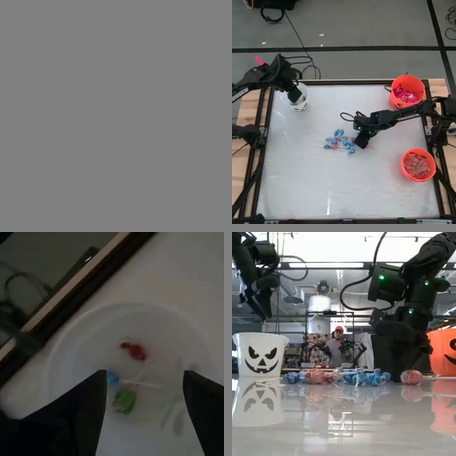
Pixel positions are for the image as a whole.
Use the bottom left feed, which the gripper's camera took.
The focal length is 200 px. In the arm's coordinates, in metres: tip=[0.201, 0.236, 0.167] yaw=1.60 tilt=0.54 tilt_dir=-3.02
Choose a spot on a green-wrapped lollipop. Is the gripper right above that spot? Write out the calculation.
Green-wrapped lollipop: at (125, 400)
Spot straight below the gripper: (144, 383)
Error right in the image ≈ -0.026 m
Error up in the image ≈ -0.022 m
Image right, in the arm's axes = (cos(yaw), sin(yaw)) = (cos(1.60), sin(1.60)) = (-0.029, 1.000)
Image up, in the arm's axes = (-sin(yaw), cos(yaw)) = (-1.000, -0.029)
Move = error right × image right + error up × image up = -0.026 × (-0.029, 1.000) + (-0.022) × (-1.000, -0.029) = (0.023, -0.025) m
Target = tip + move = (0.201, 0.236) + (0.023, -0.025) = (0.224, 0.211) m
Length of the move = √(0.023² + (-0.025)²) = 0.034 m
Lined up (within 0.02 m)? 0.034 ≥ 0.02, so no
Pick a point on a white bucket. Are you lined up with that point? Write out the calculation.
White bucket: at (72, 350)
Spot straight below the gripper: (144, 383)
Error right in the image ≈ -0.101 m
Error up in the image ≈ 0.045 m
Image right, in the arm's axes = (cos(yaw), sin(yaw)) = (cos(1.60), sin(1.60)) = (-0.029, 1.000)
Image up, in the arm's axes = (-sin(yaw), cos(yaw)) = (-1.000, -0.029)
Move = error right × image right + error up × image up = -0.101 × (-0.029, 1.000) + 0.045 × (-1.000, -0.029) = (-0.042, -0.102) m
Target = tip + move = (0.201, 0.236) + (-0.042, -0.102) = (0.159, 0.134) m
Length of the move = √((-0.042)² + (-0.102)²) = 0.110 m
Lined up (within 0.02 m)? 0.110 ≥ 0.02, so no
